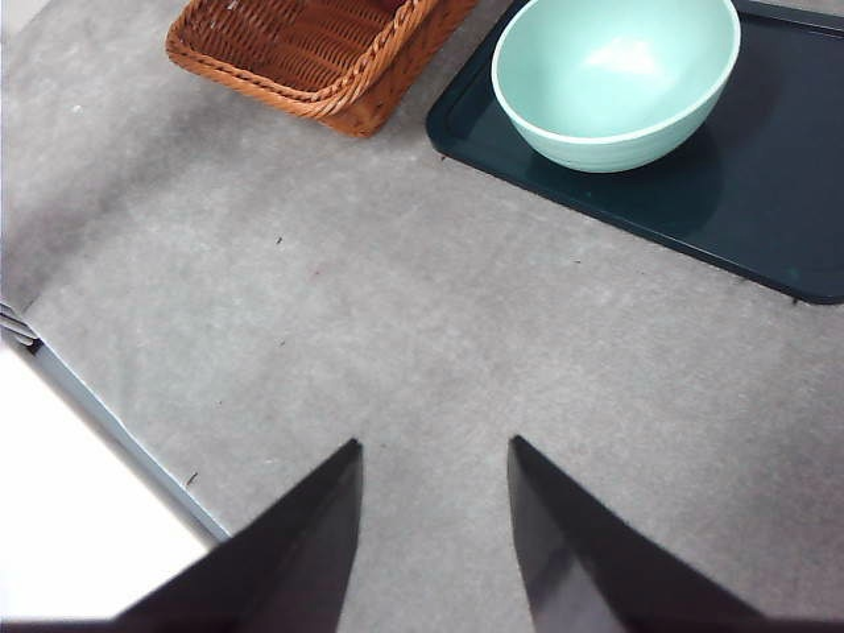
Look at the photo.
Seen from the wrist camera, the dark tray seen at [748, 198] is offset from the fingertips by 0.160 meters right.
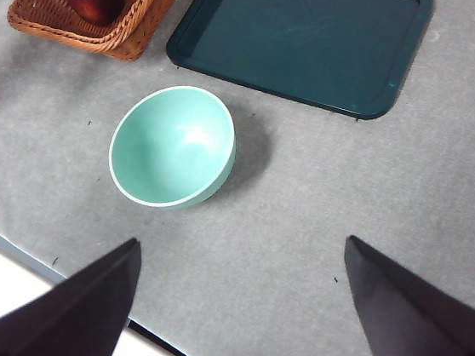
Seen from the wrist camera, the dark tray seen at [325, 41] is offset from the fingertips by 0.088 meters right.
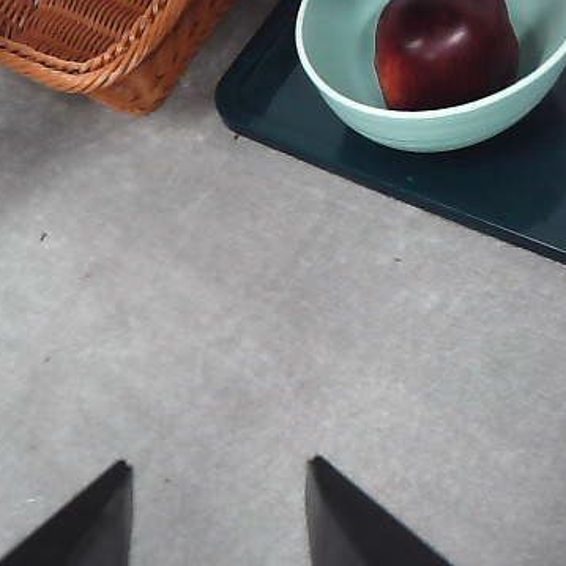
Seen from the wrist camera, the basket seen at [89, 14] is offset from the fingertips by 0.082 meters left.
